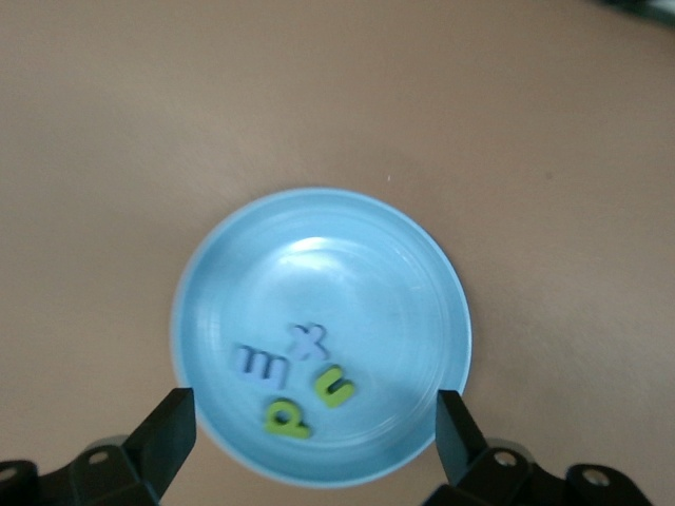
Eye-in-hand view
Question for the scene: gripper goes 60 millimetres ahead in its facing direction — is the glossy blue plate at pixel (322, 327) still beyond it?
yes

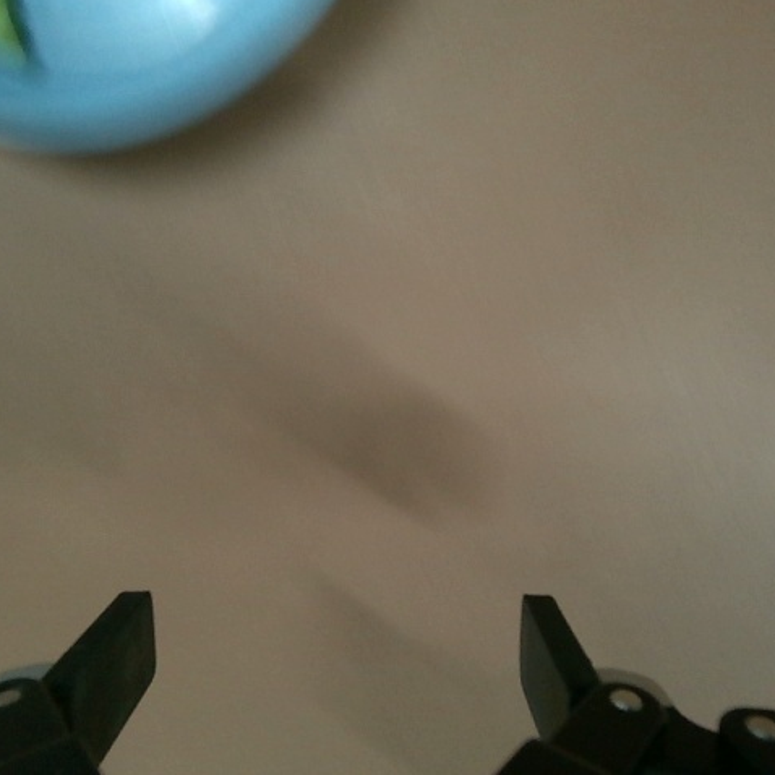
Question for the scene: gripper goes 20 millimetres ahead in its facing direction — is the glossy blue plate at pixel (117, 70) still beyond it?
yes

